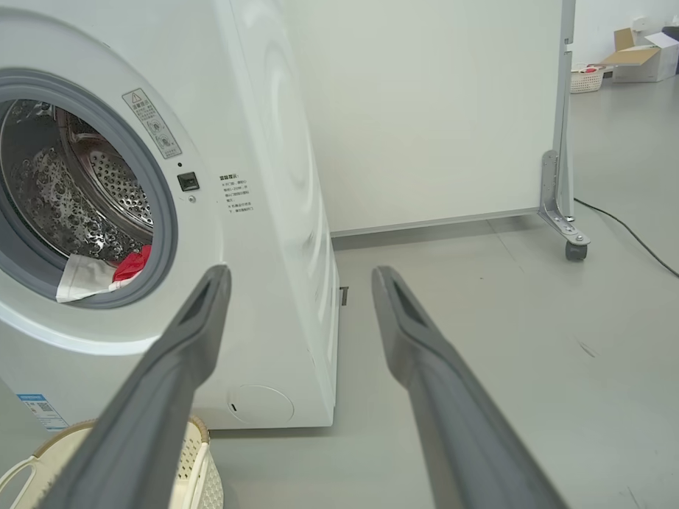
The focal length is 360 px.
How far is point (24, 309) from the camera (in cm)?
57.9
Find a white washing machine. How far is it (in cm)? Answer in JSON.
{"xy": [33, 165], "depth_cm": 54.1}
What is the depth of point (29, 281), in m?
0.55
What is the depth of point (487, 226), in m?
1.09
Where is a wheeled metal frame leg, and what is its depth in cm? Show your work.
Position in the image: (560, 222)
Opposite edges: (542, 166), (576, 260)
Apparent size = √((576 - 542)² + (260 - 166)²) = 100 px
Real size ≈ 25.2 cm
Depth = focal length × real size / apparent size = 360 × 25.2 / 100 = 90.7 cm
